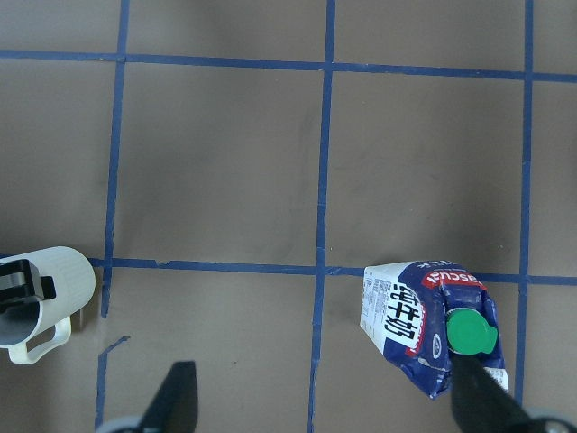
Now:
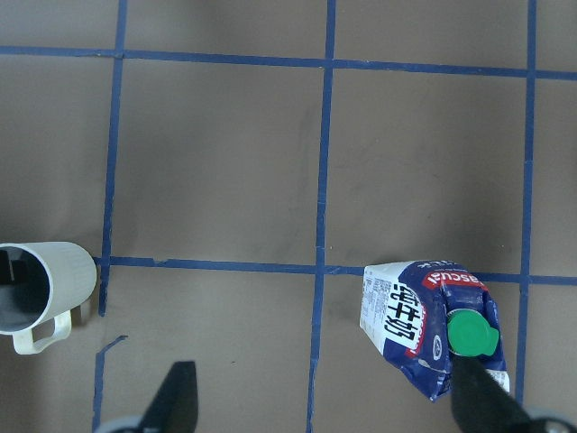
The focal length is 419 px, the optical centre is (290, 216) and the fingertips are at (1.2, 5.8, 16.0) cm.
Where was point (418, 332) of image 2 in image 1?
[418, 331]
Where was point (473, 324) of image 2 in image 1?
[472, 322]
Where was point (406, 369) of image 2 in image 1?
[406, 368]
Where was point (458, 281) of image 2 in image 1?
[457, 281]
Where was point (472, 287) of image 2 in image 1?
[471, 286]
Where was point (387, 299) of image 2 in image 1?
[387, 299]
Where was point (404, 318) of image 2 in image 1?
[404, 318]
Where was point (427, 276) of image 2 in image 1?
[427, 276]
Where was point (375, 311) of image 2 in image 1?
[375, 311]
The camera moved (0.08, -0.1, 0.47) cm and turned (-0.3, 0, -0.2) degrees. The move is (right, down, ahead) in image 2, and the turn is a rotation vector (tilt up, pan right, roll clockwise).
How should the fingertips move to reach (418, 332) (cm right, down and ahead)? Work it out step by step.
In image 1: (418, 331)
Lens distortion: small
Without the rotation = (418, 331) rotated by (0.3, 0, 0.2) degrees = (417, 329)
Parallax in y = 329 - 332 = -3 px, too small to triangulate
Estimated depth: about 31.1 cm
Right of the camera = (x - centre x) * depth / focal length = (418 - 290) * 31.1 / 419 = 9.5 cm
Down from the camera = (y - centre y) * depth / focal length = (332 - 216) * 31.1 / 419 = 8.6 cm
Offset = (right, down, depth) - fingertips = (9.5, 8.6, 31.1) - (1.2, 5.8, 16.0) = (8.3, 2.8, 15.1) cm
Between the fingers? no
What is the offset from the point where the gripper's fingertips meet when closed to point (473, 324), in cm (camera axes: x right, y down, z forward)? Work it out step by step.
In image 1: (472, 322)
Lens distortion: small
Without the rotation = (472, 322) rotated by (0.3, 0, 0.2) degrees = (471, 320)
Parallax in y = 320 - 324 = -4 px, too small to triangulate
Estimated depth: about 28.5 cm
Right of the camera = (x - centre x) * depth / focal length = (473 - 290) * 28.5 / 419 = 12.4 cm
Down from the camera = (y - centre y) * depth / focal length = (324 - 216) * 28.5 / 419 = 7.3 cm
Offset = (right, down, depth) - fingertips = (12.4, 7.3, 28.5) - (1.2, 5.8, 16.0) = (11.2, 1.5, 12.5) cm
Between the fingers? no
